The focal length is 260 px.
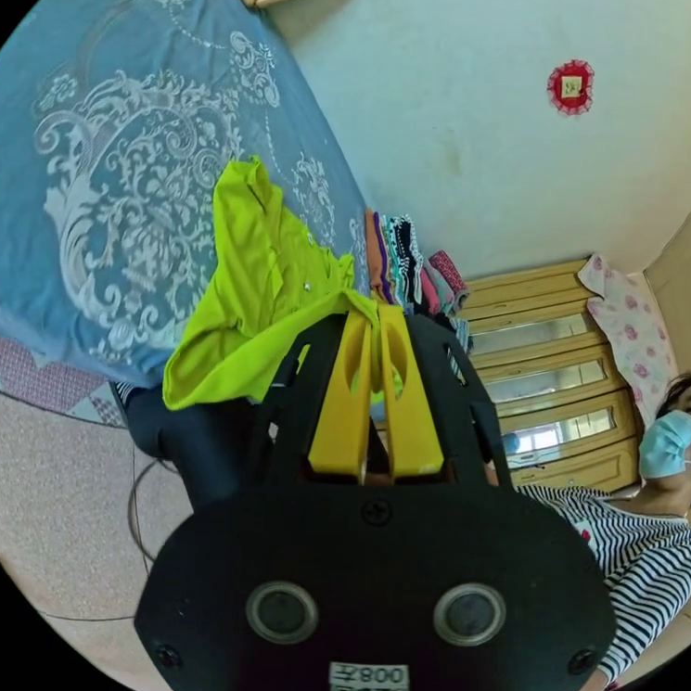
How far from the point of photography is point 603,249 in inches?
69.64

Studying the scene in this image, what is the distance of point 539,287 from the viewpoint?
2140 mm

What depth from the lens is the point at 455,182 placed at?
56.06 inches

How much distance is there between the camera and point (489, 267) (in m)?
2.34

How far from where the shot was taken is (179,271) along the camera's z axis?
0.39 metres

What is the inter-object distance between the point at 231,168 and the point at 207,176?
0.07 meters

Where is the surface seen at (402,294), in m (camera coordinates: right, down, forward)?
(0.356, -0.321, 1.595)

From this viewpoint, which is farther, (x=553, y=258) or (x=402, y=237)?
(x=553, y=258)

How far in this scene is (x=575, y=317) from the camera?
193.1 cm

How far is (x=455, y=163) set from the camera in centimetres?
128.7

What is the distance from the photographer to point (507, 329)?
7.334ft

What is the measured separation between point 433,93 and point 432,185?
65.6cm

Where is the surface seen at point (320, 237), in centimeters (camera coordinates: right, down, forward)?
(-10.1, -40.2, 92.9)

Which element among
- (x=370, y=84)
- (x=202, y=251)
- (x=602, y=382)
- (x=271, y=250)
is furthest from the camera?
(x=602, y=382)

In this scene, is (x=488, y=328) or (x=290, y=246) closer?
(x=290, y=246)

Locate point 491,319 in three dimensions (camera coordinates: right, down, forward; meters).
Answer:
(1.440, -0.237, 2.318)

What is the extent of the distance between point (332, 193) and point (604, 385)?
2781 mm

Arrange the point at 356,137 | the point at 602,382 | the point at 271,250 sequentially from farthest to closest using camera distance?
the point at 602,382
the point at 356,137
the point at 271,250

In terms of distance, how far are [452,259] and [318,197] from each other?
5.707 ft

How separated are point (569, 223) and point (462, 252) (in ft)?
3.54

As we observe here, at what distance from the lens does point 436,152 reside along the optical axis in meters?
1.23

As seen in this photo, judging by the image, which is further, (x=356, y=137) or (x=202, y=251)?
(x=356, y=137)

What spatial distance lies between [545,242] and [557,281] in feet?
1.57
